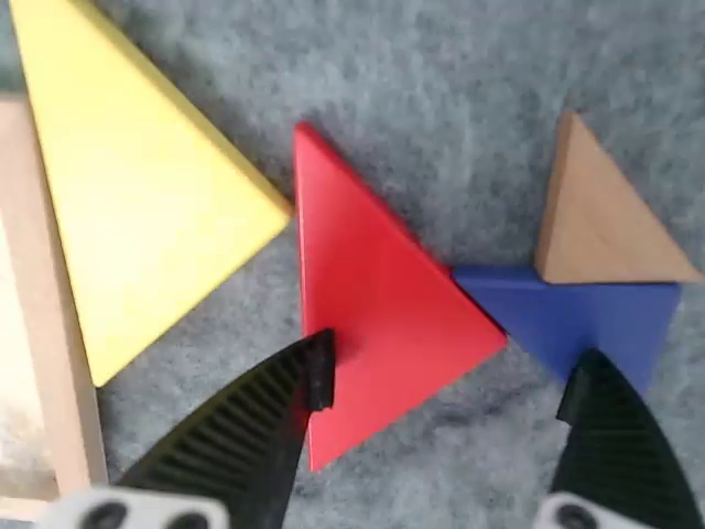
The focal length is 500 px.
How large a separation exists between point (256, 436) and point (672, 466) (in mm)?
70

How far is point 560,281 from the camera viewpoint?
0.107m

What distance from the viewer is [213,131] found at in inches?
3.98

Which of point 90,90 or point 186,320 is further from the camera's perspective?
point 186,320

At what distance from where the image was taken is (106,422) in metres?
0.139

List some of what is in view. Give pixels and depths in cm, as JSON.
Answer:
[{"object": "bare tan triangle", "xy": [600, 226], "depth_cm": 10.2}, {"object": "red triangle", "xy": [375, 320], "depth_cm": 11.6}]

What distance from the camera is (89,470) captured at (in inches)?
5.42

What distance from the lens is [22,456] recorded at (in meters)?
0.143

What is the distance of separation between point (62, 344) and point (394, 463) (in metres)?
0.092

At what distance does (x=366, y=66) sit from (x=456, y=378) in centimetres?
7.9

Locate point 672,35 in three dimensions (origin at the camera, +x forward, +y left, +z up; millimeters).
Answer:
(93, -58, 43)

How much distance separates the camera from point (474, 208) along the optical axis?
0.109 metres

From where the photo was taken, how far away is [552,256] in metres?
0.105

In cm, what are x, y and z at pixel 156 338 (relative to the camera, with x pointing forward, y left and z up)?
(12.0, 5.0, -1.8)

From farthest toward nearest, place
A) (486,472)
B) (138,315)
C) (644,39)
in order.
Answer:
(486,472)
(138,315)
(644,39)

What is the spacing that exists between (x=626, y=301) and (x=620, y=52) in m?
0.051

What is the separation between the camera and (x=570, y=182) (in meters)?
0.099

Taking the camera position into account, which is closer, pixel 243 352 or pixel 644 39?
pixel 644 39
